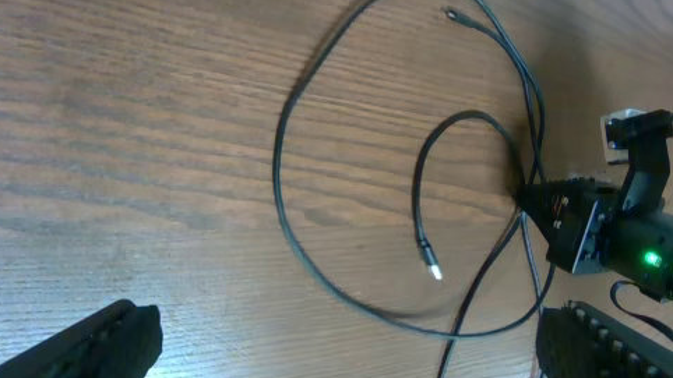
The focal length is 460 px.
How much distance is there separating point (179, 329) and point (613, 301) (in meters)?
0.480

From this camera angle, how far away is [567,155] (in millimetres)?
469

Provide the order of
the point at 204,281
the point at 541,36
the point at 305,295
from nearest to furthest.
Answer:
the point at 204,281, the point at 305,295, the point at 541,36

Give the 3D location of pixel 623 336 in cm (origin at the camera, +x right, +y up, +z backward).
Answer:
(4.8, -2.5, -7.5)

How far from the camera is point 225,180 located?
0.296 metres

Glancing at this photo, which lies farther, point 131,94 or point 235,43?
point 235,43

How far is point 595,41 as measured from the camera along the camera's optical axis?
480 millimetres

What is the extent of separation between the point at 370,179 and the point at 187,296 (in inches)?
6.04

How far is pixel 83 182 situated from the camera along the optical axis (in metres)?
0.257

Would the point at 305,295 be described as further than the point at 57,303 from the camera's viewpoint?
Yes

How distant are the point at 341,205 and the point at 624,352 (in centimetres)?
27.2

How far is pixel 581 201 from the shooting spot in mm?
346

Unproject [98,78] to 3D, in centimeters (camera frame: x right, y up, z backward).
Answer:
(-13.4, 6.2, -25.5)

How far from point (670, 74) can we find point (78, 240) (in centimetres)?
68.0

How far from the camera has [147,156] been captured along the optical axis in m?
0.272

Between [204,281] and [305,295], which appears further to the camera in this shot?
[305,295]

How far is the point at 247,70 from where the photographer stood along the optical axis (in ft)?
0.972

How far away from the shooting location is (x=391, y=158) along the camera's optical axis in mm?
359

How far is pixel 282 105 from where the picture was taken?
310 mm

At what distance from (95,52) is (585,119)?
0.465 metres

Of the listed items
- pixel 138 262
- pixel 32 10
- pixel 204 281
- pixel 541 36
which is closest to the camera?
pixel 32 10

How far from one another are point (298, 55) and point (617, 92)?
1.324 feet

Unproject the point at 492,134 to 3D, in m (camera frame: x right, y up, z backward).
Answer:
(0.144, 0.050, -0.412)
